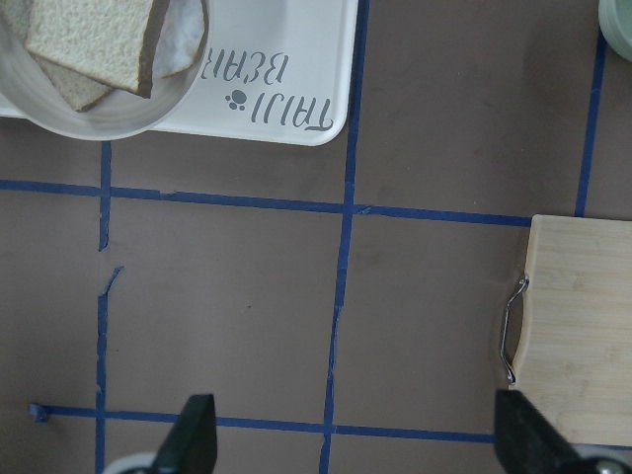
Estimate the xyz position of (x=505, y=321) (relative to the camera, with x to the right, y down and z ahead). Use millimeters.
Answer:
(196, 88, 481)

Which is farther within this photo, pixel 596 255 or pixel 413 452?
pixel 413 452

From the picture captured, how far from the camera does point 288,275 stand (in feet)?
1.560

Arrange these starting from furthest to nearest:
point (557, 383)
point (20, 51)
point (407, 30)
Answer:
point (557, 383), point (407, 30), point (20, 51)

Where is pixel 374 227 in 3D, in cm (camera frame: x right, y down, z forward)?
(5.8, -1.0, 47.0)

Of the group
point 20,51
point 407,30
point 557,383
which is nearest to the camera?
point 20,51

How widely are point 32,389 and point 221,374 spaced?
0.201 m

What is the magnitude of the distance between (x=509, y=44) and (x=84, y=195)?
447mm

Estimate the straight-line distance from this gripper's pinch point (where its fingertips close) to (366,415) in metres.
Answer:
0.364

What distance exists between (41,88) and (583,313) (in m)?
0.550

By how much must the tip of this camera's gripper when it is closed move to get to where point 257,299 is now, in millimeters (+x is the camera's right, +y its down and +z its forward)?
(-75, 7, 317)

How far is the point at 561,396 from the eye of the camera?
47.8 centimetres

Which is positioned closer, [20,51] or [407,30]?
[20,51]

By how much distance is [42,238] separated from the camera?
46.6 centimetres

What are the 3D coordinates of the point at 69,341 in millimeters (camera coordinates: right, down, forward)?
(-258, 108, 476)

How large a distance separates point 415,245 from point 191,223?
0.755 feet

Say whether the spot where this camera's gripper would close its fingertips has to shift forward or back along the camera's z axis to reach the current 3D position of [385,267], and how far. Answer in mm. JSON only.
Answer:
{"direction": "forward", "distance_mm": 316}

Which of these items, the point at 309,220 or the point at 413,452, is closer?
the point at 309,220

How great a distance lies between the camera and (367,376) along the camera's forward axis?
490 millimetres

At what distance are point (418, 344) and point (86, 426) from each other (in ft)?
1.196

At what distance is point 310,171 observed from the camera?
463mm

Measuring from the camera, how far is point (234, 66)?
0.448 metres

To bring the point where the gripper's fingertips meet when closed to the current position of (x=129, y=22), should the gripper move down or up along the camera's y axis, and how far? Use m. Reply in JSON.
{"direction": "up", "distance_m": 0.220}

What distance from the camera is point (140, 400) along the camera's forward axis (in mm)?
485

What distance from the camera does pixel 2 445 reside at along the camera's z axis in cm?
49.3

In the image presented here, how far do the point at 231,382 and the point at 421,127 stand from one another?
1.079ft

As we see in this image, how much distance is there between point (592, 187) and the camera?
46.6cm
